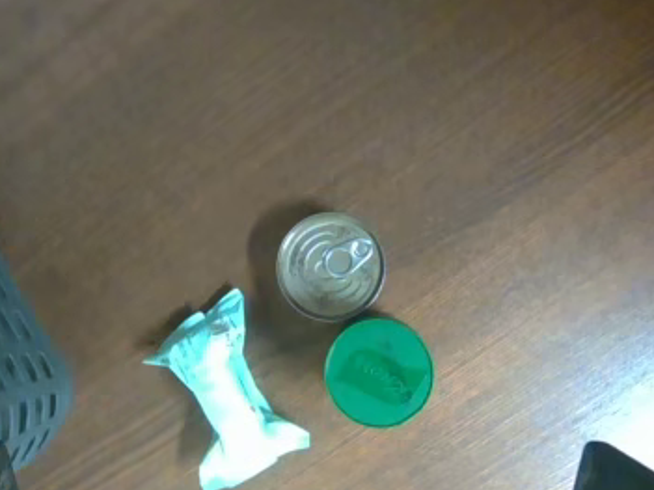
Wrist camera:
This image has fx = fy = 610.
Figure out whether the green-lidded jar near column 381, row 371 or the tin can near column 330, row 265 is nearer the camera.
Looks like the green-lidded jar.

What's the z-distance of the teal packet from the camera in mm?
Approximately 421mm.

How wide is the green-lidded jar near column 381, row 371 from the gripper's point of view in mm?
Just about 64mm.

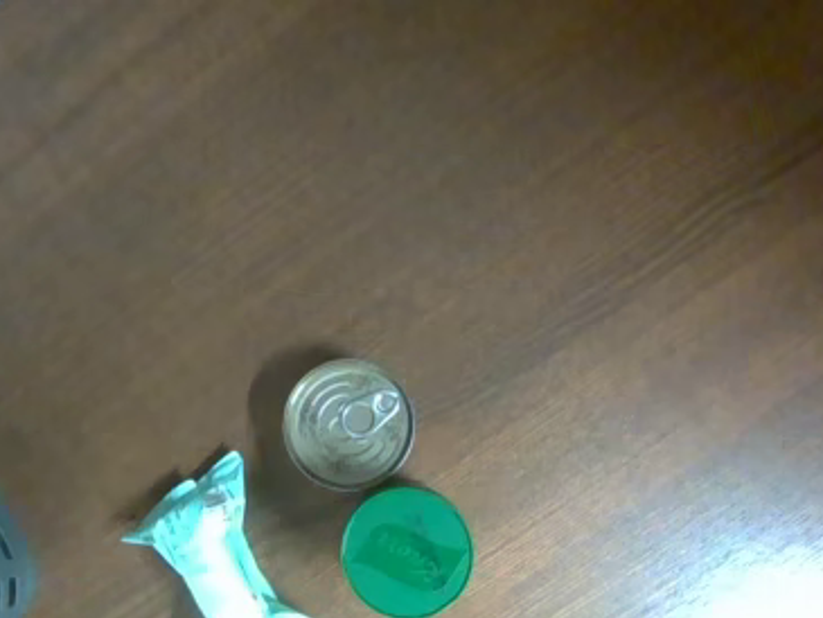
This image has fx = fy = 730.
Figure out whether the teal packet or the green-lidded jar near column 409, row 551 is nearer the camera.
Looks like the green-lidded jar.

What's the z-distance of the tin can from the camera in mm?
Approximately 426mm.

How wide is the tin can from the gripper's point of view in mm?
Just about 74mm.

